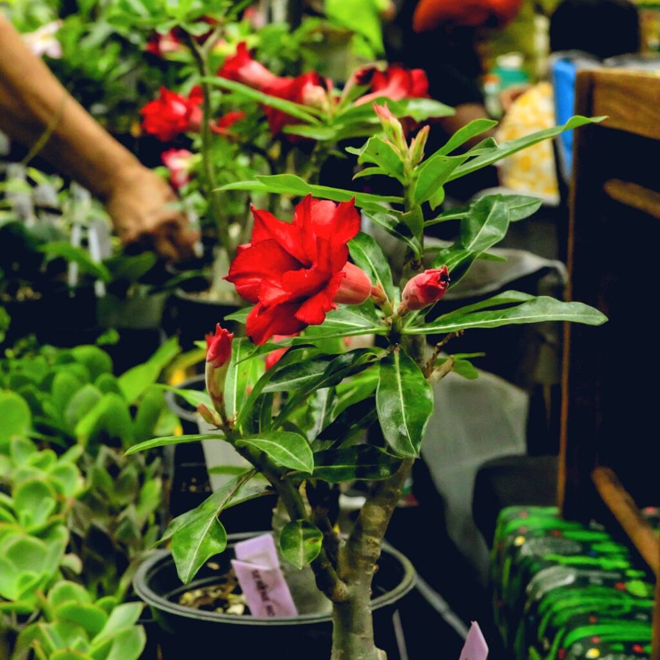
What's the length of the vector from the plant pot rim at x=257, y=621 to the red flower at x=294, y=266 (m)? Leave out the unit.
0.249
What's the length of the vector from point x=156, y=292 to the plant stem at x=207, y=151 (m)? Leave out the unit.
0.414
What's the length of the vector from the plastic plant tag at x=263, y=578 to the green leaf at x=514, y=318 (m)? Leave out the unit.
0.256
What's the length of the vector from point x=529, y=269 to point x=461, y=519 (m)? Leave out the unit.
0.366
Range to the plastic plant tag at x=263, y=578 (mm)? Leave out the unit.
831
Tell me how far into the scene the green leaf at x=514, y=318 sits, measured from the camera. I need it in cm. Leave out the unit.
68.7
